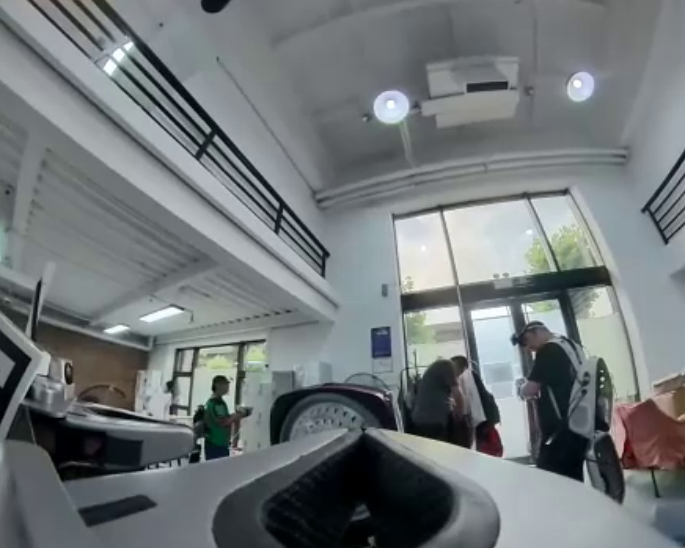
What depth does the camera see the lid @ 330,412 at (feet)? 1.2
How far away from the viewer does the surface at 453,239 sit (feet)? 12.8
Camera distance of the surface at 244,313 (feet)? 13.6
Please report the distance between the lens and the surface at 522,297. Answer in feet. 9.9
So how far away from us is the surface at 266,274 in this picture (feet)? 8.1
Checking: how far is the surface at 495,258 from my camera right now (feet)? 11.3
